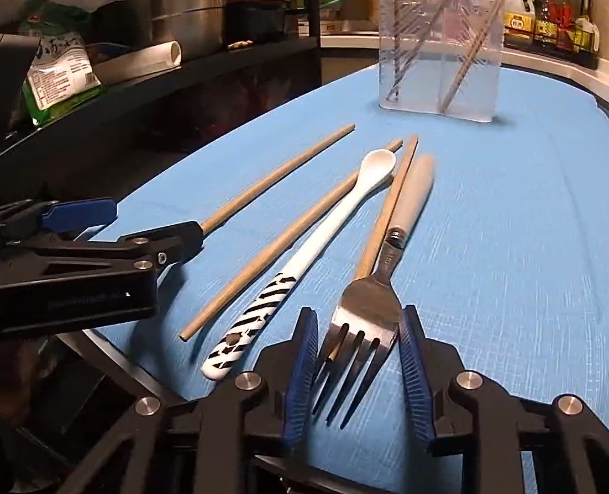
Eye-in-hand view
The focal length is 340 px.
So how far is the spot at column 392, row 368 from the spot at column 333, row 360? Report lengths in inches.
0.9
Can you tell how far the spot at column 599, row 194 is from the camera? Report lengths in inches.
7.6
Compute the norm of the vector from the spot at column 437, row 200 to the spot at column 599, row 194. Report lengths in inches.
5.9
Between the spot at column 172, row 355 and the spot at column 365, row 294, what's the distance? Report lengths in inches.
3.4
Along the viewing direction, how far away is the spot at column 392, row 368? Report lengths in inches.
4.5
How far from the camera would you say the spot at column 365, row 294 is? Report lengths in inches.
5.3
